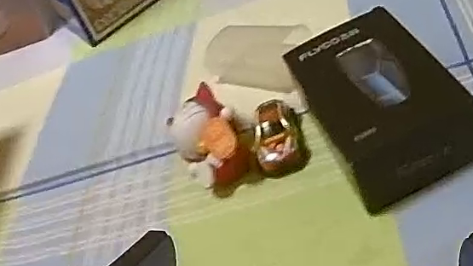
### Is a gripper opening of 200 mm too small to fit around the black box seen at <396, 115>?
No

### in this photo, which way does the black box seen at <396, 115> have to slide to end up at the small toy car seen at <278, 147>: right or left?
Left

